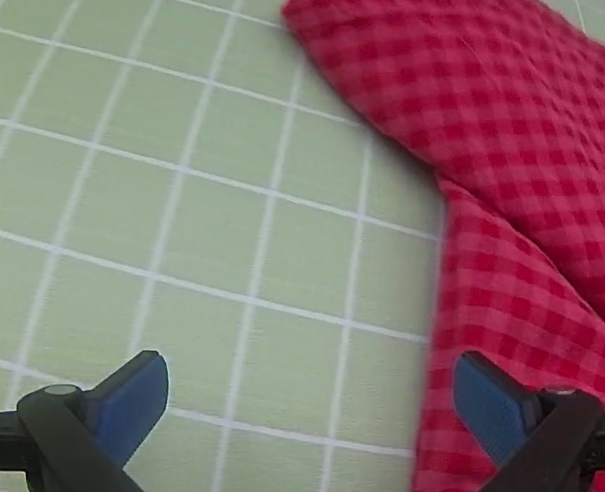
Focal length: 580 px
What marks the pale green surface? It has a grid of white lines across it.
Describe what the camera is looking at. A red checked cloth lies folded on the right side of a pale green surface with a white grid. Two dark gripper fingers with blue pads show at the bottom corners of the view.
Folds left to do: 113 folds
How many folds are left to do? 113 folds.
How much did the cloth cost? The photo can't show that.
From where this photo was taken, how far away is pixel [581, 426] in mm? Pixel [581, 426] appears at a camera distance of 85 millimetres.
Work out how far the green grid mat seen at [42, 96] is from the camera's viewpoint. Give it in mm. The camera is separated from the green grid mat seen at [42, 96] by 226 millimetres.
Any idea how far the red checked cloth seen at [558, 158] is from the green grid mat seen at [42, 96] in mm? The red checked cloth seen at [558, 158] and the green grid mat seen at [42, 96] sit about 231 millimetres from each other.
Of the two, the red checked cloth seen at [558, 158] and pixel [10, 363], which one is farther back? Between the red checked cloth seen at [558, 158] and pixel [10, 363], the more distant from the lens is the red checked cloth seen at [558, 158].
